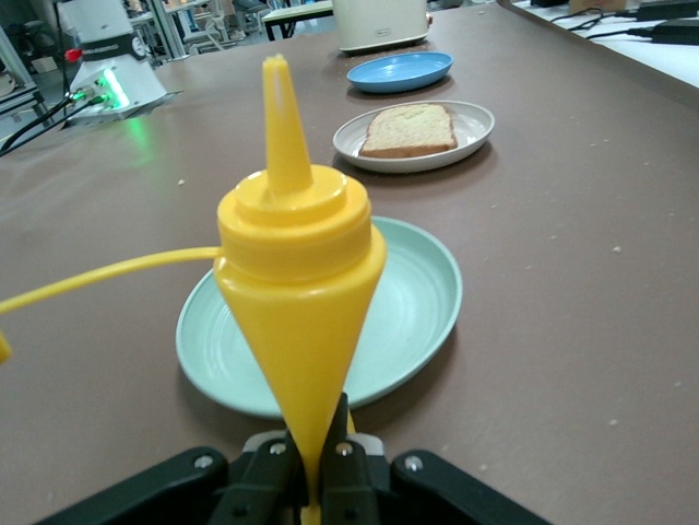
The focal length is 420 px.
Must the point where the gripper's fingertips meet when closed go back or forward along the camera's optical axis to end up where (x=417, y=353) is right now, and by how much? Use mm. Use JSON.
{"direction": "forward", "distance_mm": 97}

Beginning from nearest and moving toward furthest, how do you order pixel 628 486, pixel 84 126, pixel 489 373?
pixel 628 486 → pixel 489 373 → pixel 84 126

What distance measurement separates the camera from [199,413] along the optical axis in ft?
0.86

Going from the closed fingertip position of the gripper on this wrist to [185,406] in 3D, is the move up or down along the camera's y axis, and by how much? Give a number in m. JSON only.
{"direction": "down", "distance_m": 0.031}

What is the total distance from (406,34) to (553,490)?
1.10m

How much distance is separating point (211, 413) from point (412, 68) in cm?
76.1

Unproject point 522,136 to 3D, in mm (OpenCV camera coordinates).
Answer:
(209, -157, 517)

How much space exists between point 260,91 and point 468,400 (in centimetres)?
85.6

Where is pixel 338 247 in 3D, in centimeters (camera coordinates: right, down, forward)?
(-0.3, -0.4, 9.6)

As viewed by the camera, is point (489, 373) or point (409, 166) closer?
point (489, 373)

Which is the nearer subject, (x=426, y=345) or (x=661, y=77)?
(x=426, y=345)

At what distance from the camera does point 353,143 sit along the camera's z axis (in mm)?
545

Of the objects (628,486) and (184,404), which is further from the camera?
(184,404)

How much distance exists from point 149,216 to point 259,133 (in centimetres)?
25.3

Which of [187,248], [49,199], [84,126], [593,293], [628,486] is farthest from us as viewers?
[84,126]

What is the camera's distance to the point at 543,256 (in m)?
0.33

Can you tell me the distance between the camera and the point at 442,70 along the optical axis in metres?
0.73

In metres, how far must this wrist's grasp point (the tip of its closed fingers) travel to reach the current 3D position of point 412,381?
0.10

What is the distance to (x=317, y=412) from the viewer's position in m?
0.12

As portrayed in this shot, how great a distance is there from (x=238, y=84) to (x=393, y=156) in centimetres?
68.0

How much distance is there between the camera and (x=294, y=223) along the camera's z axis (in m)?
0.09

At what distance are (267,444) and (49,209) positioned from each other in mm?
608

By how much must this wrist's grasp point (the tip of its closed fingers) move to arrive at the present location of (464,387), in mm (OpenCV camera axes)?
(76, 12, 82)

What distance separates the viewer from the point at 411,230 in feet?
1.11

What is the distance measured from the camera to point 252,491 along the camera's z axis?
0.310 ft

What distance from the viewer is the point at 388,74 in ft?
2.66

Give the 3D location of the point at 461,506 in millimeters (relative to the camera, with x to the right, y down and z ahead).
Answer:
(24, 54, 93)
